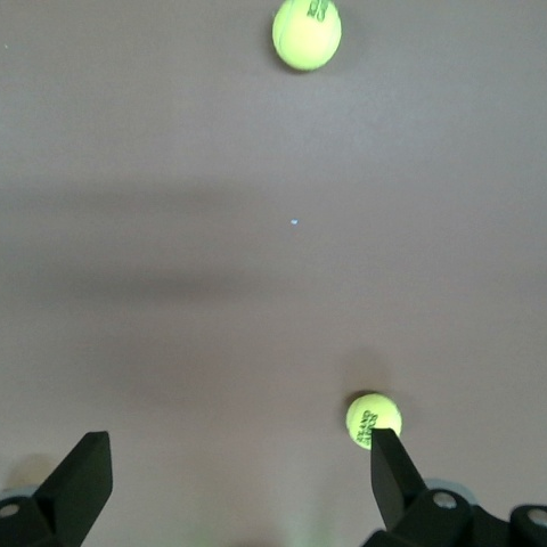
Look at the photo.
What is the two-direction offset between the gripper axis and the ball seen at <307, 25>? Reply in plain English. The in-plane displacement from the gripper axis to the ball seen at <307, 25> amounts to 4.8 centimeters right and 26.3 centimeters up.
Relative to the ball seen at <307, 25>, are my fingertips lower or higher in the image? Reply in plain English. In the image, the fingertips appear lower than the ball seen at <307, 25>.
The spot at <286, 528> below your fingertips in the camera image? Yes.
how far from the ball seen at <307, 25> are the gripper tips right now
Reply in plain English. Straight-line range from the fingertips to the ball seen at <307, 25>: 38.5 centimeters.
